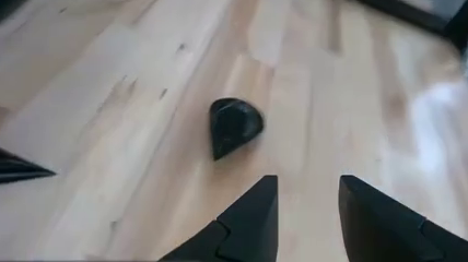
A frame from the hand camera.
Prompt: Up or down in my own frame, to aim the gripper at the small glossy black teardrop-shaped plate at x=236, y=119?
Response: Down.

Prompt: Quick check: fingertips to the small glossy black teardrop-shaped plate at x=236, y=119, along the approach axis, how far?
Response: ~18.9 cm.

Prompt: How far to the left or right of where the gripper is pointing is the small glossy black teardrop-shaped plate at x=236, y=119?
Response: 4.7 cm to the left.

